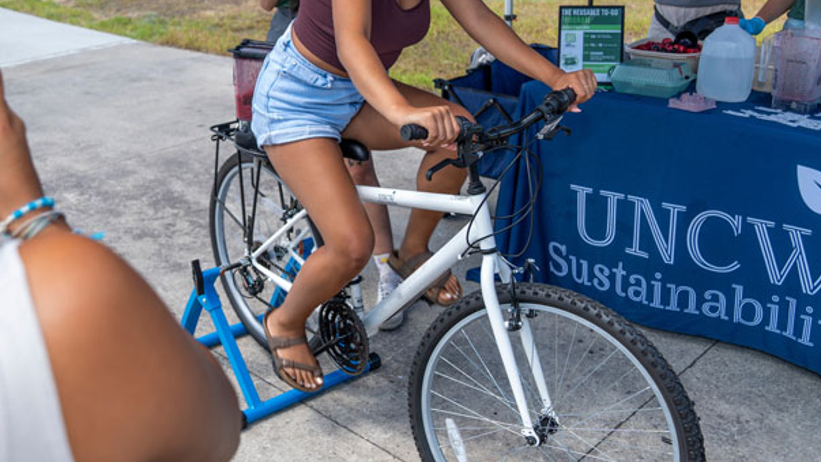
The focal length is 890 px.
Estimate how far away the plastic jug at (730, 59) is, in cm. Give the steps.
Edge pixels: (732, 17), (722, 102)
Actual size ≈ 32.2 cm
Apparent size = √((732 − 722)² + (102 − 17)²) = 86 px
Distance from the camera = focal length × actual size / apparent size = 890 × 32.2 / 86 = 333.2 cm
